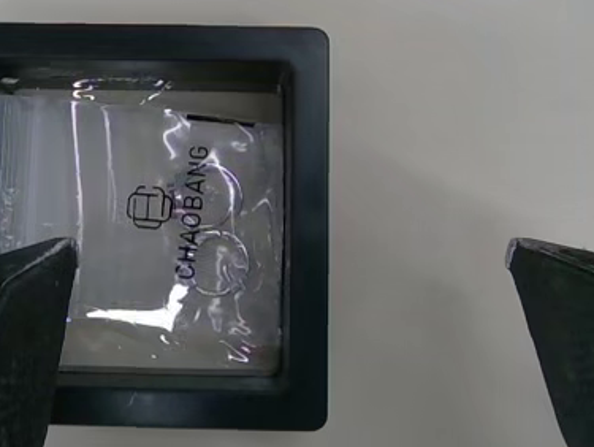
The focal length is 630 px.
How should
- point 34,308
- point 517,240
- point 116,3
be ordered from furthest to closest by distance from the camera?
point 116,3 > point 517,240 > point 34,308

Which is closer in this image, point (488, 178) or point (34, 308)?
point (34, 308)

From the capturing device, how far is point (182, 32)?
106mm

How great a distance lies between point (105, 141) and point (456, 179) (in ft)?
0.222

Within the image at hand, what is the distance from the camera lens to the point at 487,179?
0.407ft

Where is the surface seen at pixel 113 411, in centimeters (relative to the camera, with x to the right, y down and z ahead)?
(-3.0, 3.0, 10.0)

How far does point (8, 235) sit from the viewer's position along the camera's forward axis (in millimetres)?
112

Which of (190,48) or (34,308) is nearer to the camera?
(34,308)

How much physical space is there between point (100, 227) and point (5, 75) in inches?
1.28

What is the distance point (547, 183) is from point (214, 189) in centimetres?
6.4

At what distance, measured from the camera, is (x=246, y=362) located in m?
0.112

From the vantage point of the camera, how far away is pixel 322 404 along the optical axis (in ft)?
0.340

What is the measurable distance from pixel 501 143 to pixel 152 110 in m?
0.068

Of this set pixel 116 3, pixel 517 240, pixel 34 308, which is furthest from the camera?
pixel 116 3

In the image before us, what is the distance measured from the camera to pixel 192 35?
0.106 m

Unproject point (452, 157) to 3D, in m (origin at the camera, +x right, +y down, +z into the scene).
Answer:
(0.030, -0.013, 0.124)

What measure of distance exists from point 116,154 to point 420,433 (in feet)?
0.243

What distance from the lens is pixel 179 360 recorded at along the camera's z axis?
0.114 m

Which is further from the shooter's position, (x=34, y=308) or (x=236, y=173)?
(x=236, y=173)

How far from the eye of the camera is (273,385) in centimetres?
10.5

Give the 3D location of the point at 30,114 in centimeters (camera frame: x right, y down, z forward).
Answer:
(-5.0, -2.0, 11.2)

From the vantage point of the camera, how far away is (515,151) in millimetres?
125

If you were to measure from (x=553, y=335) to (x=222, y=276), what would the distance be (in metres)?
0.054
